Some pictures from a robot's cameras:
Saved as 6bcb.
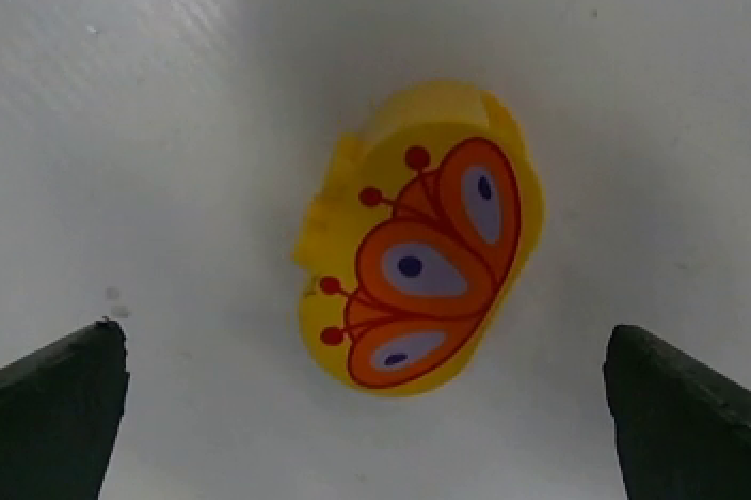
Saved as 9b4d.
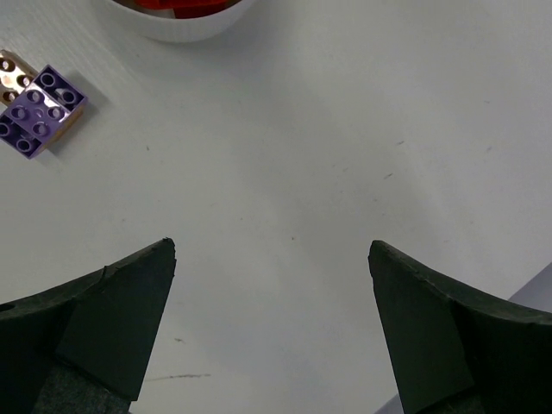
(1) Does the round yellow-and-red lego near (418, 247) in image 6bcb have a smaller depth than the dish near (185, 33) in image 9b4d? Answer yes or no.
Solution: Yes
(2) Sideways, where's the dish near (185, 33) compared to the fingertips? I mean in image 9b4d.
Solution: Left by 60 mm
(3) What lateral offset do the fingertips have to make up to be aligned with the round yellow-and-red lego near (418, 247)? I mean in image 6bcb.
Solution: Right by 10 mm
